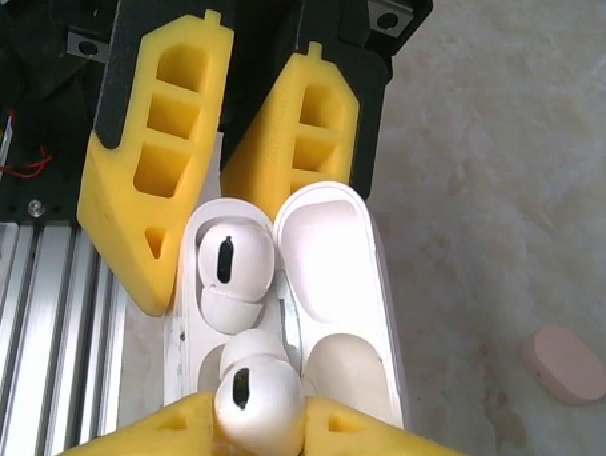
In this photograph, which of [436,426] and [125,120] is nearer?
[125,120]

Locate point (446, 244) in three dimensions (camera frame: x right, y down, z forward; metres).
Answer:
(0.122, 0.014, 0.461)

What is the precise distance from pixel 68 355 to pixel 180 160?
0.31m

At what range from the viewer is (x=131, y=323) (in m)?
0.38

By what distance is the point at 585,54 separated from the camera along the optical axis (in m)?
0.62

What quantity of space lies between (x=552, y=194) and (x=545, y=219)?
3.2 cm

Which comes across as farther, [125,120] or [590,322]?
[590,322]

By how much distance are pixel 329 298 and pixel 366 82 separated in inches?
2.33

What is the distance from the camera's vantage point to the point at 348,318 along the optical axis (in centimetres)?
9.7

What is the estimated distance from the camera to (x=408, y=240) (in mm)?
457

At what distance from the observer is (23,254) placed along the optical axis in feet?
1.30

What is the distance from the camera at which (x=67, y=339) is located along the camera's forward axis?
0.37 metres

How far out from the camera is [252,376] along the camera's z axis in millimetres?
80

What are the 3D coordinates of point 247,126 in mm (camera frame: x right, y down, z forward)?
(-16, -29, 150)

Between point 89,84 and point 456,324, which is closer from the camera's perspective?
point 89,84

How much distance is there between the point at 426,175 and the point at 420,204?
35 millimetres

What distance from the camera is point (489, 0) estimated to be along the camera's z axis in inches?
25.59

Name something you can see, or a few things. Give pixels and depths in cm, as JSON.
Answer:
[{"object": "case", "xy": [333, 243], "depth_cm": 10.4}]
